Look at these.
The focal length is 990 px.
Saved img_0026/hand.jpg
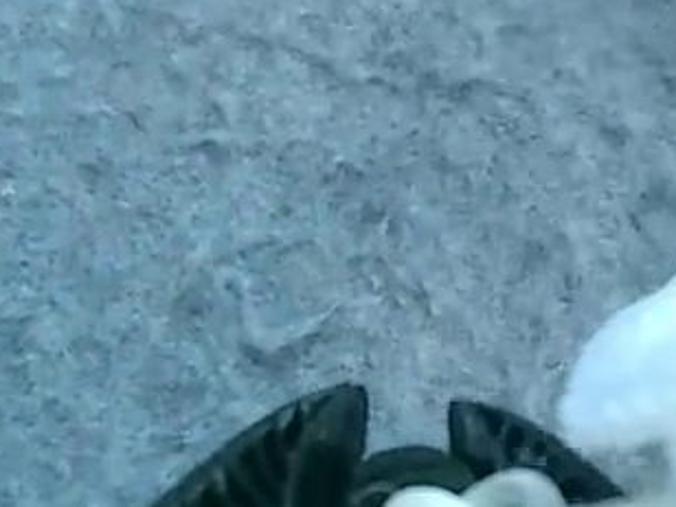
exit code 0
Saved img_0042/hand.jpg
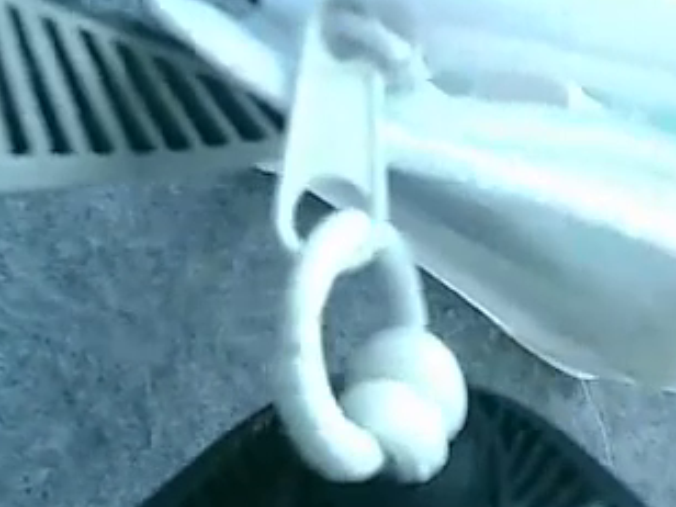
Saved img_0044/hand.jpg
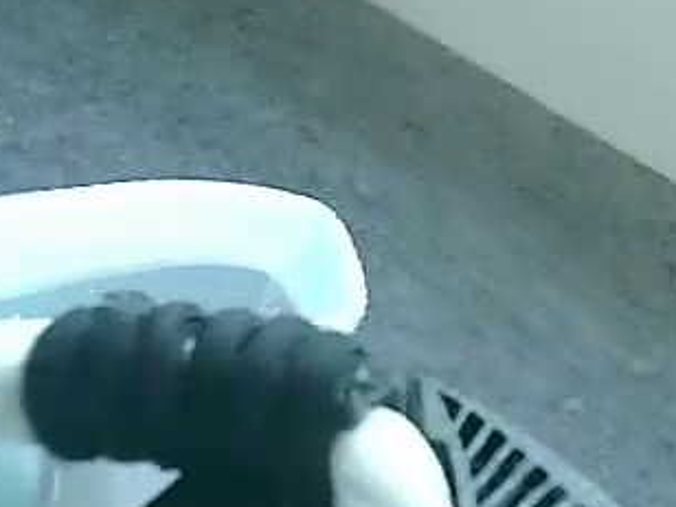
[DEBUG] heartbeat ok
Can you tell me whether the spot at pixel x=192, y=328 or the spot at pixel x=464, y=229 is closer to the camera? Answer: The spot at pixel x=192, y=328.
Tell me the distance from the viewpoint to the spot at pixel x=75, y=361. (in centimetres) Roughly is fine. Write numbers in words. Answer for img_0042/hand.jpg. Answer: Twenty-seven centimetres.
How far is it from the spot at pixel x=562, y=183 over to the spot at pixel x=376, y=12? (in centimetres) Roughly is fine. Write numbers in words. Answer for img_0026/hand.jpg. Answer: Six centimetres.
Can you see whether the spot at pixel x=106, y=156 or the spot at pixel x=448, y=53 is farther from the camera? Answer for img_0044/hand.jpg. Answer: The spot at pixel x=448, y=53.
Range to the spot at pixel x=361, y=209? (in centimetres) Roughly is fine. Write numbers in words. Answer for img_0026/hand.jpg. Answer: Twenty-two centimetres.
